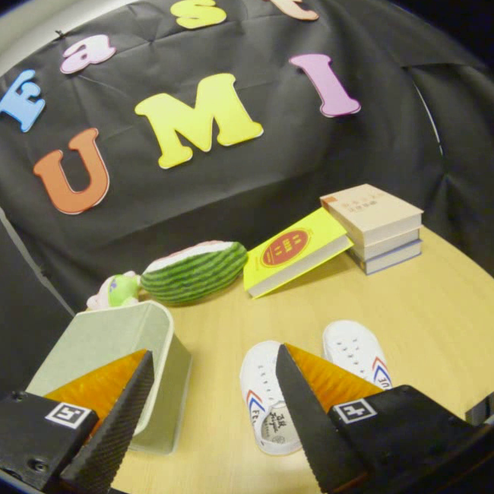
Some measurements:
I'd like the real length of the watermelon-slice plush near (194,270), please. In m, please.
0.288m
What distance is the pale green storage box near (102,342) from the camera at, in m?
0.488m
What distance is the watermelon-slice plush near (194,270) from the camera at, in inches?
23.3in
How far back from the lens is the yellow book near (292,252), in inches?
22.2in
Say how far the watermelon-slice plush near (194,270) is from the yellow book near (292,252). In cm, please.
24.3cm
